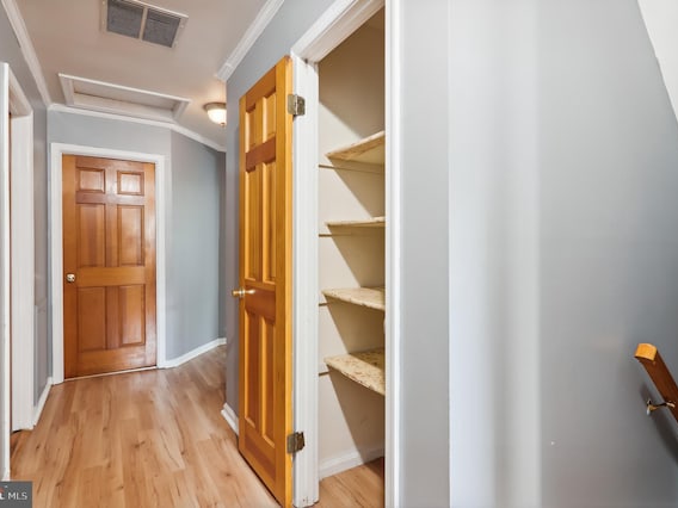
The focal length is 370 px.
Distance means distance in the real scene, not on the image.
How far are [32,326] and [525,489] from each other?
304cm

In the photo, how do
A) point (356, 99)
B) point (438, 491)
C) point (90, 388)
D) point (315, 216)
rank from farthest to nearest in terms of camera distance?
point (90, 388)
point (356, 99)
point (315, 216)
point (438, 491)

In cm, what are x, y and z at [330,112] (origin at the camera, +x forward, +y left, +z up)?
(205, 5, 78)

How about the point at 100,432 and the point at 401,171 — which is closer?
the point at 401,171

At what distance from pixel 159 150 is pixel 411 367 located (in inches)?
139

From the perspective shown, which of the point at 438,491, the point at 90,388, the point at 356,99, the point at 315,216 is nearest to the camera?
the point at 438,491

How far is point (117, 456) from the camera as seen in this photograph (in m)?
2.18

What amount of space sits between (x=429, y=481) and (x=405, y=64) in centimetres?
125

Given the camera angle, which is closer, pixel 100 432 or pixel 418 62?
pixel 418 62

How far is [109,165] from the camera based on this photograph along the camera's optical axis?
3495 mm

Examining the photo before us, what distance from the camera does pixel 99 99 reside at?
3.34m

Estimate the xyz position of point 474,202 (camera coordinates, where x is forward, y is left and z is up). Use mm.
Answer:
(1045, -377, 144)

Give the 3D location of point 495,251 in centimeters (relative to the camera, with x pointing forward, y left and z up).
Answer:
(108, -45, 1)

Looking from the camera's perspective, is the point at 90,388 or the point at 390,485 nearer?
the point at 390,485

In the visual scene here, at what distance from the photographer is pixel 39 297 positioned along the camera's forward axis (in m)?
2.90

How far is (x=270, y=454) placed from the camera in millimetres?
1834

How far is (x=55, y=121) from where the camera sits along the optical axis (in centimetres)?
325

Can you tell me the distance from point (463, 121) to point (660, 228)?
1.06 meters

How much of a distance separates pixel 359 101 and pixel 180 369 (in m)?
3.10

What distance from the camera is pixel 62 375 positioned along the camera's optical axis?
3.32m

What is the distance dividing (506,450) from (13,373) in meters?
2.99

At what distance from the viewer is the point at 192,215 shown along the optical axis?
4.07 meters

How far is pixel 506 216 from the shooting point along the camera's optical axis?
1091 millimetres
